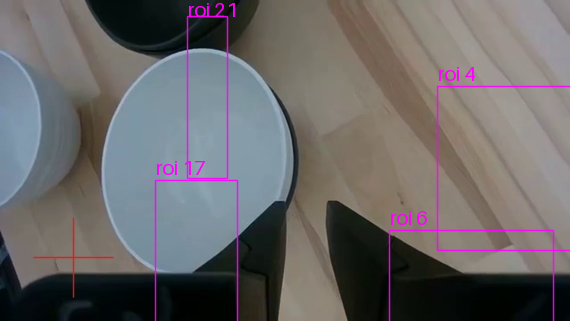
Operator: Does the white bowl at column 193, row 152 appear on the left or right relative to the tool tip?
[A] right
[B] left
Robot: [B] left
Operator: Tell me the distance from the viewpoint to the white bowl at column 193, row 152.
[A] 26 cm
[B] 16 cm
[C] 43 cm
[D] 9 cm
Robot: [A] 26 cm
